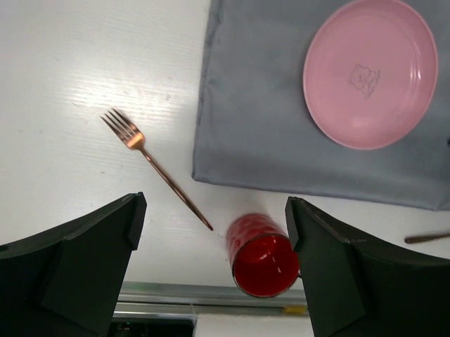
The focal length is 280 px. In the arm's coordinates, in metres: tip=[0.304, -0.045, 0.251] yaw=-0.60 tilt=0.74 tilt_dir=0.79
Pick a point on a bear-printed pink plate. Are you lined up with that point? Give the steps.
Bear-printed pink plate: at (370, 69)
Going straight down, the gripper lands at: (193, 157)
Offset right in the image ≈ 0.252 m
Offset up in the image ≈ 0.125 m
Image right, in the arm's axes = (cos(yaw), sin(yaw)) = (cos(-0.60), sin(-0.60)) = (0.825, -0.565)
Image up, in the arm's axes = (-sin(yaw), cos(yaw)) = (0.565, 0.825)
Move = offset right * image right + offset up * image up = 0.252 * (0.825, -0.565) + 0.125 * (0.565, 0.825) = (0.279, -0.039) m
Target = tip + move = (0.304, -0.045) + (0.279, -0.039) = (0.583, -0.084) m
Length of the move = sqrt(0.279^2 + (-0.039)^2) = 0.282 m
Lined up (within 0.02 m)? 0.282 >= 0.02, so no
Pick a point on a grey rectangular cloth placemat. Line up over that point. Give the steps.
Grey rectangular cloth placemat: at (260, 140)
Going straight down, the gripper lands at: (193, 157)
Offset right in the image ≈ 0.093 m
Offset up in the image ≈ 0.023 m
Image right, in the arm's axes = (cos(yaw), sin(yaw)) = (cos(-0.60), sin(-0.60)) = (0.825, -0.565)
Image up, in the arm's axes = (-sin(yaw), cos(yaw)) = (0.565, 0.825)
Move = offset right * image right + offset up * image up = 0.093 * (0.825, -0.565) + 0.023 * (0.565, 0.825) = (0.090, -0.034) m
Target = tip + move = (0.304, -0.045) + (0.090, -0.034) = (0.394, -0.079) m
Length of the move = sqrt(0.090^2 + (-0.034)^2) = 0.096 m
Lined up before the move (within 0.02 m)? 0.096 >= 0.02, so no
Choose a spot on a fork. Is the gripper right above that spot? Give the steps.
Fork: at (125, 130)
Going straight down, the gripper lands at: (193, 157)
Offset right in the image ≈ -0.088 m
Offset up in the image ≈ 0.037 m
Image right, in the arm's axes = (cos(yaw), sin(yaw)) = (cos(-0.60), sin(-0.60)) = (0.825, -0.565)
Image up, in the arm's axes = (-sin(yaw), cos(yaw)) = (0.565, 0.825)
Move = offset right * image right + offset up * image up = -0.088 * (0.825, -0.565) + 0.037 * (0.565, 0.825) = (-0.052, 0.080) m
Target = tip + move = (0.304, -0.045) + (-0.052, 0.080) = (0.252, 0.035) m
Length of the move = sqrt((-0.052)^2 + 0.080^2) = 0.095 m
Lined up (within 0.02 m)? 0.095 >= 0.02, so no
